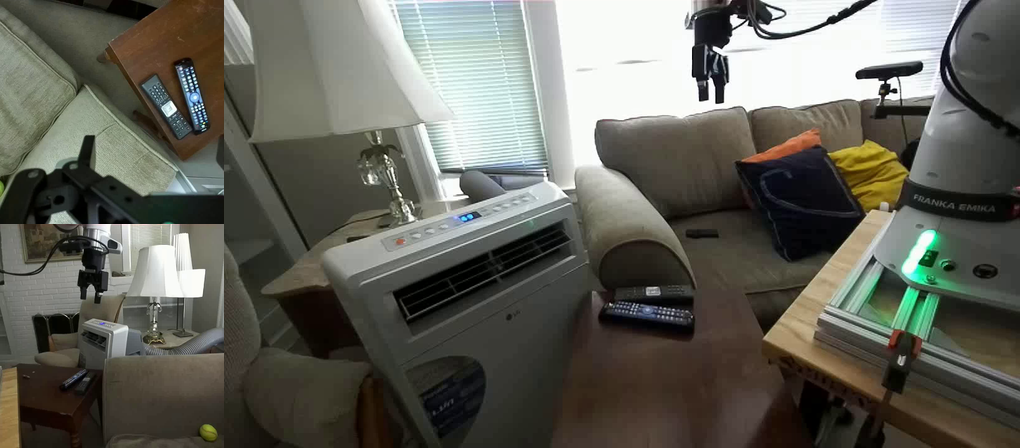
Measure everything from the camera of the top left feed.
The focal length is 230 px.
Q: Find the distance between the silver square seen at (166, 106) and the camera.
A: Roughly 23.3 inches from the viewpoint.
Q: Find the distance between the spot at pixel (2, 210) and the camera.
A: Roughly 3.4 inches from the viewpoint.
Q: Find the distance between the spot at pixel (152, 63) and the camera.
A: Roughly 23.3 inches from the viewpoint.
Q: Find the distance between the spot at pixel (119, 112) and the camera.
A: Roughly 23.8 inches from the viewpoint.
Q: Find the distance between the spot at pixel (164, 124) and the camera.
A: Roughly 24.6 inches from the viewpoint.
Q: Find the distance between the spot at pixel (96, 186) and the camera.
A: Roughly 3.6 inches from the viewpoint.
